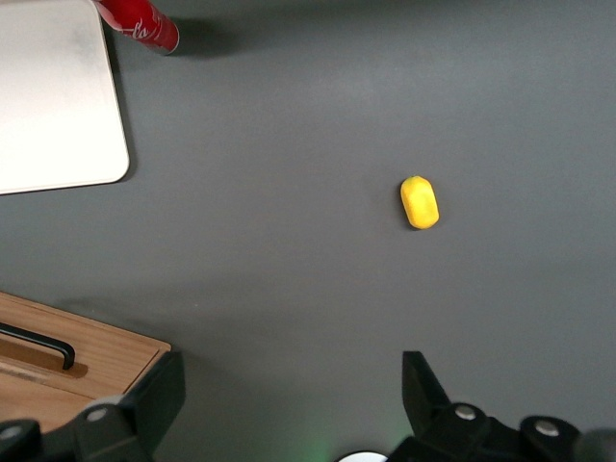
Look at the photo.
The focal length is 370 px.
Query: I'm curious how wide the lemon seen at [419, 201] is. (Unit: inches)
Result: 1.9 inches
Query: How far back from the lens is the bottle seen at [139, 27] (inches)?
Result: 16.7 inches
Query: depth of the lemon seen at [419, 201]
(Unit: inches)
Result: 21.1 inches
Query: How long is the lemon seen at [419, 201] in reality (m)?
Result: 0.080 meters
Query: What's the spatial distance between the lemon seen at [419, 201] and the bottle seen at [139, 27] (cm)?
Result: 41.8 centimeters
